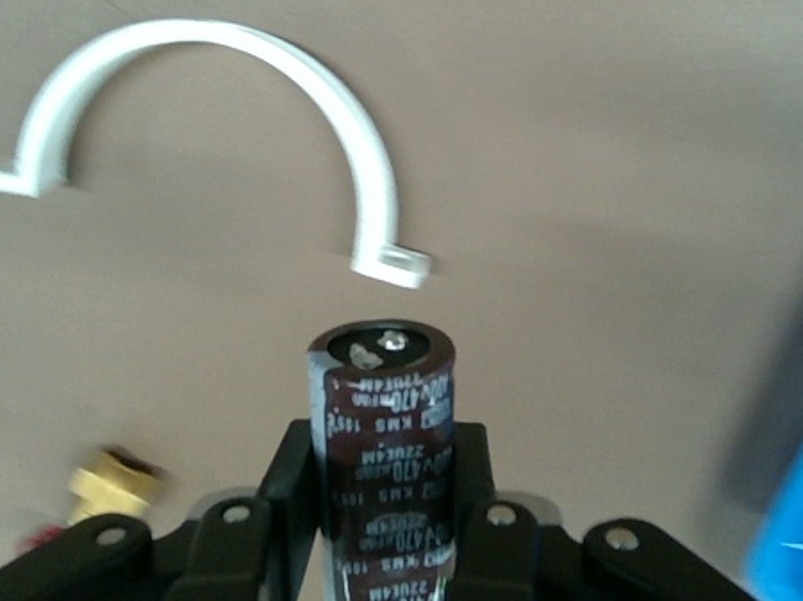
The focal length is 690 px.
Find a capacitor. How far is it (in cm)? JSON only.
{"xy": [384, 473], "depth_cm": 13.1}
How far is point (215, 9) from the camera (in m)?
0.295
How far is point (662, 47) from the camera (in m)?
0.287
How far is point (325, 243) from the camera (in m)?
0.324
